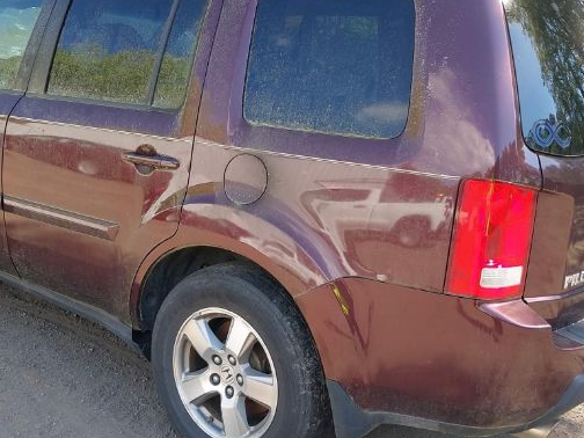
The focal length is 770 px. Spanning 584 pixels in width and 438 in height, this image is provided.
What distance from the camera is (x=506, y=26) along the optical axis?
247 cm

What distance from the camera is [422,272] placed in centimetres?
244

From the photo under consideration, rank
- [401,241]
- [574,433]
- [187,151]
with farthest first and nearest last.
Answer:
[574,433]
[187,151]
[401,241]

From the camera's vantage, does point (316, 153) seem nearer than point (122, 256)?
Yes

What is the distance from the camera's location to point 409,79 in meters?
2.51

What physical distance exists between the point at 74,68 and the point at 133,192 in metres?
0.78

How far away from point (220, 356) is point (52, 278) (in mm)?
1081

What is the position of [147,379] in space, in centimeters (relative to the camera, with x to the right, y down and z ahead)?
(-71, 79, 376)

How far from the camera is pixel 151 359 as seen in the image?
321 centimetres

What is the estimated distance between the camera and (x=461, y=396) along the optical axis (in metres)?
2.48

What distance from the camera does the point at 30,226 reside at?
3.56 m

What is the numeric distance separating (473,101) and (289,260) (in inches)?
31.4

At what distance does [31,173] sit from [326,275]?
166 cm

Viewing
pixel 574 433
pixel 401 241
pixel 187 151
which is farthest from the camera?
pixel 574 433

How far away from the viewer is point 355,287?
2.55 metres

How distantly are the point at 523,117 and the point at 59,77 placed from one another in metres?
2.14

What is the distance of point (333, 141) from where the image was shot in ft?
8.58

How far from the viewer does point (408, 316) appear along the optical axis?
2.49 meters

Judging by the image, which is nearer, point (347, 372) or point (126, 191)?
point (347, 372)

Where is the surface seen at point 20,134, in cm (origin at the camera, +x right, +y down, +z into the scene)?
(-128, -40, 354)

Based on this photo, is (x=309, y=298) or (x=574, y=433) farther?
(x=574, y=433)

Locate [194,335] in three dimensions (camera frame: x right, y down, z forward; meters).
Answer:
(-0.39, 0.46, 3.01)

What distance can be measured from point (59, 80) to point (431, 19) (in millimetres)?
1844
